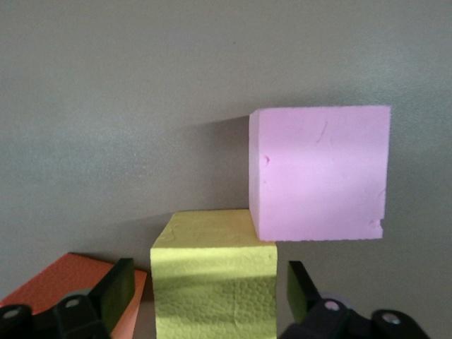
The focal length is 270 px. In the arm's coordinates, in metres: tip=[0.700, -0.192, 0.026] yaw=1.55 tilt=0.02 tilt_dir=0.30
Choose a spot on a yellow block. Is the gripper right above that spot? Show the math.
Yellow block: at (213, 282)
Where the gripper would land: (211, 275)
Error right in the image: about 0.004 m
Error up in the image: about 0.013 m (as if seen from straight overhead; perspective puts the point's pixel below the landing spot)
Image right, in the arm's axes = (cos(yaw), sin(yaw)) = (cos(1.55), sin(1.55)) = (0.021, 1.000)
Image up, in the arm's axes = (-sin(yaw), cos(yaw)) = (-1.000, 0.021)
Move = error right * image right + error up * image up = 0.004 * (0.021, 1.000) + 0.013 * (-1.000, 0.021) = (-0.013, 0.004) m
Goal = tip + move = (0.700, -0.192) + (-0.013, 0.004) = (0.687, -0.188) m
Distance to move = sqrt((-0.013)^2 + 0.004^2) = 0.014 m
Lined up (within 0.02 m)? 0.014 < 0.02, so yes
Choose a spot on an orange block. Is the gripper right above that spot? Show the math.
Orange block: at (70, 282)
Where the gripper would land: (211, 275)
Error right in the image: about -0.085 m
Error up in the image: about -0.003 m
Image right, in the arm's axes = (cos(yaw), sin(yaw)) = (cos(1.55), sin(1.55)) = (0.021, 1.000)
Image up, in the arm's axes = (-sin(yaw), cos(yaw)) = (-1.000, 0.021)
Move = error right * image right + error up * image up = -0.085 * (0.021, 1.000) + (-0.003) * (-1.000, 0.021) = (0.001, -0.085) m
Goal = tip + move = (0.700, -0.192) + (0.001, -0.085) = (0.701, -0.277) m
Distance to move = sqrt(0.001^2 + (-0.085)^2) = 0.085 m
Lined up (within 0.02 m)? 0.085 >= 0.02, so no
